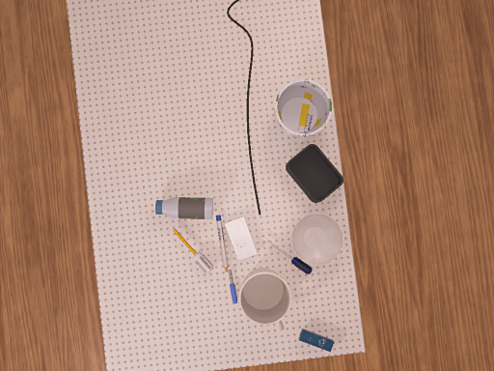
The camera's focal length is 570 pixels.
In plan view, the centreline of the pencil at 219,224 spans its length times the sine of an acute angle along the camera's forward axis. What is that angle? 81 deg
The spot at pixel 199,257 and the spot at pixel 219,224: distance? 7.9 cm
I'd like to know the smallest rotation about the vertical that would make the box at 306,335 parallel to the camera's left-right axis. 20 deg
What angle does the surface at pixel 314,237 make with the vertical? 90 deg
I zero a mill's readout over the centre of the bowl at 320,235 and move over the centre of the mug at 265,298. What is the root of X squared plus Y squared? 15.2 cm
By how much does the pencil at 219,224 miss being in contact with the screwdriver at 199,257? 2.0 cm
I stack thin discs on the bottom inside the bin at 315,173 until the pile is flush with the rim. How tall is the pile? 3.3 cm
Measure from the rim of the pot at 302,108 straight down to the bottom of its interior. 9.0 cm
